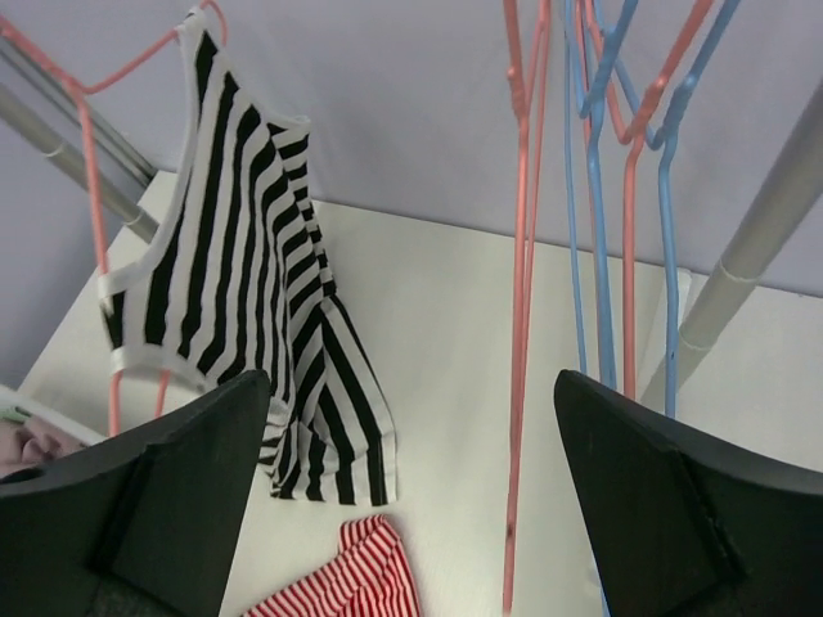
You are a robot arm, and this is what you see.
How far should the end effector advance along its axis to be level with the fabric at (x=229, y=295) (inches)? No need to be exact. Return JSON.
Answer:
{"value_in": 8}
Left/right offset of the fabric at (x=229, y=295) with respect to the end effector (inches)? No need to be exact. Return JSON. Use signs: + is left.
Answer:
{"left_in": 6}
